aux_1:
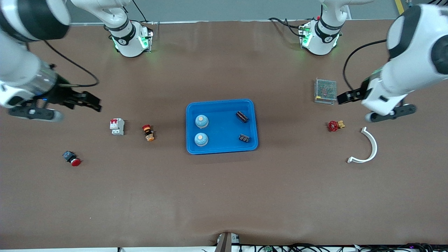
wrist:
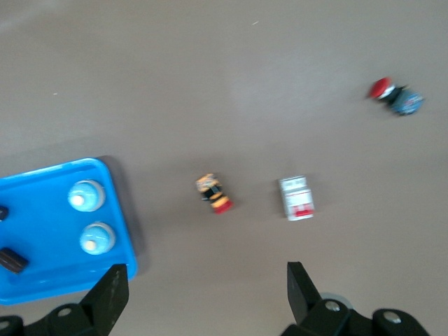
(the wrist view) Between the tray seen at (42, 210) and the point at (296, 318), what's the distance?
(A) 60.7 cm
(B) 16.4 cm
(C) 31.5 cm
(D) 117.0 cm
A
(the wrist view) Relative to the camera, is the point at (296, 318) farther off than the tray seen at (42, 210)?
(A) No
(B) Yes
A
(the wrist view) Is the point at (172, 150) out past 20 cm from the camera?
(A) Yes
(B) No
A
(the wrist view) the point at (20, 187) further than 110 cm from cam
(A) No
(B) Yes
A
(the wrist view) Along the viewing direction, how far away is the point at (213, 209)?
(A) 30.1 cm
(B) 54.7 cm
B
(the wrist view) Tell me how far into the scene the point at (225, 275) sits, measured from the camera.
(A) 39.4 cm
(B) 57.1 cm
B
